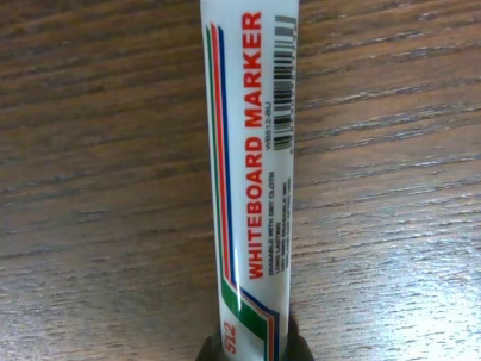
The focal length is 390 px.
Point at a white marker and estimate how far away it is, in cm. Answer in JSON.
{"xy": [249, 25], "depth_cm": 5.8}
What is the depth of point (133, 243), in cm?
8.9
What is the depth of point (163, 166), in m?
0.08
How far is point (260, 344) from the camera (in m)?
0.08
